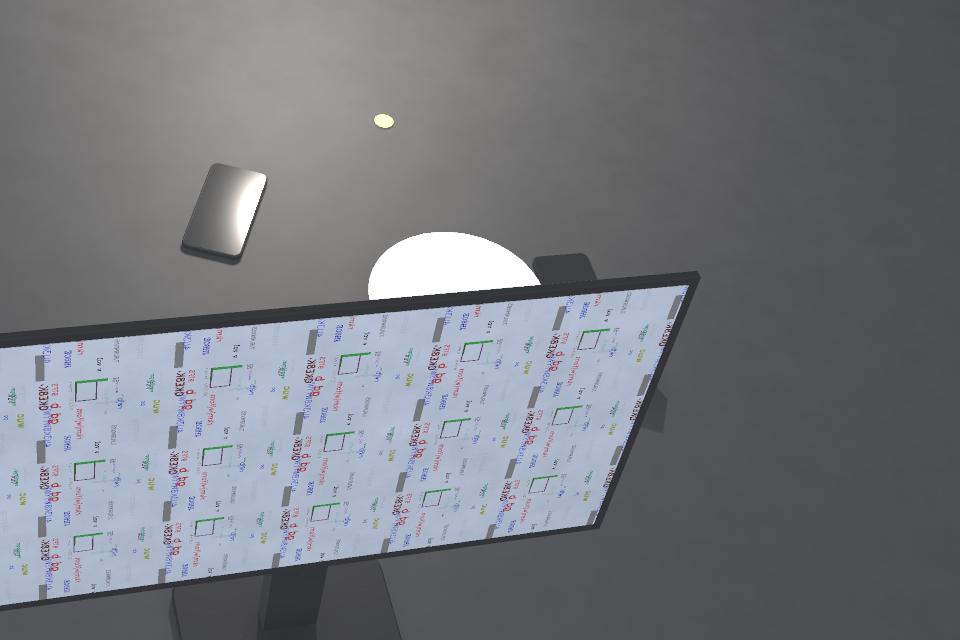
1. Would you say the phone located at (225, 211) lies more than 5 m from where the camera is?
nope
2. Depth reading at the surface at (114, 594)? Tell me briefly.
Around 1.59 m.
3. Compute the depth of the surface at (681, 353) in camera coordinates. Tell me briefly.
The depth is 2.10 m.
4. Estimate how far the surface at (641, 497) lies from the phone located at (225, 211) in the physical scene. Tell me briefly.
0.62 m or so.
